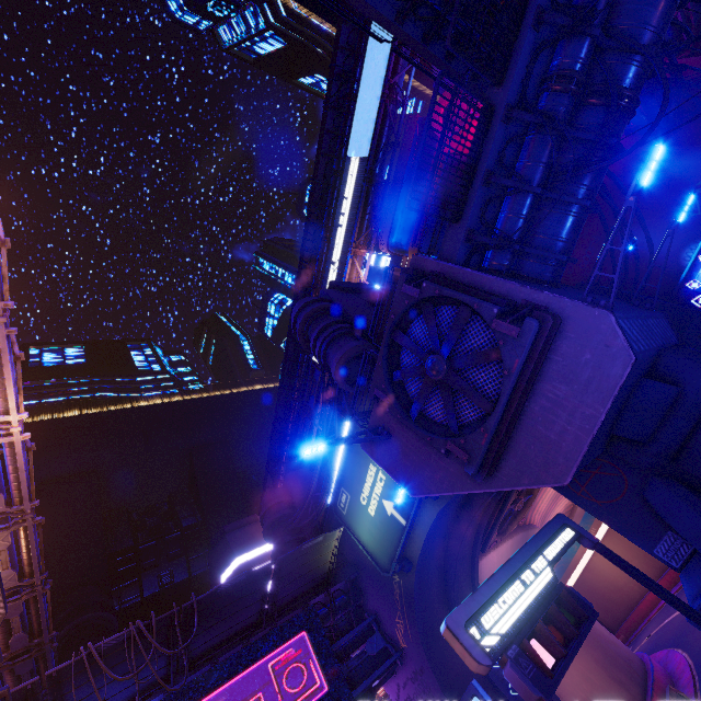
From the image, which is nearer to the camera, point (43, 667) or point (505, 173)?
point (505, 173)

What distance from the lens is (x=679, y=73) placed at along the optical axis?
16938 mm

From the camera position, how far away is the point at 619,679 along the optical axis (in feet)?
70.3

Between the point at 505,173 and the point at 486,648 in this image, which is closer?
the point at 486,648

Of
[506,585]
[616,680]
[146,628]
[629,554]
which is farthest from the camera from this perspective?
[629,554]

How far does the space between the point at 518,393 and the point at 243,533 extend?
5295 cm

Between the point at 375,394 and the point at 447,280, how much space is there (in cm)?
421

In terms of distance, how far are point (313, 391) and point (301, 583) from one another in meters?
32.1

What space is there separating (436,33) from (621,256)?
12631 millimetres

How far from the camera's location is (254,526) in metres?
51.8

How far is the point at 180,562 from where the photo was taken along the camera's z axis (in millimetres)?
68250

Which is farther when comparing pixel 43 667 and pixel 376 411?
pixel 43 667

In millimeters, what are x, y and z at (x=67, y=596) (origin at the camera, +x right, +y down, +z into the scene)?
(-41577, 36109, 51469)

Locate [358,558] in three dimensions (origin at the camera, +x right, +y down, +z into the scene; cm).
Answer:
(52, 1305, 2203)

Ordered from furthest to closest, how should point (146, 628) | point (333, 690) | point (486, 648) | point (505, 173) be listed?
point (333, 690), point (146, 628), point (505, 173), point (486, 648)

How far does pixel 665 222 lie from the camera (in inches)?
854

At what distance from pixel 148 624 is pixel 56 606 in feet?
206

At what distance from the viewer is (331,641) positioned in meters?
20.1

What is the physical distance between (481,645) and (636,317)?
7.89 meters

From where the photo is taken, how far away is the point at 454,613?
6309 millimetres

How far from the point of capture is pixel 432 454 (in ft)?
35.2

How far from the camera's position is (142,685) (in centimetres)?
1460

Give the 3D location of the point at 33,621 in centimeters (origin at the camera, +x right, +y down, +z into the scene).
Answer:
(-1792, 1532, 1981)
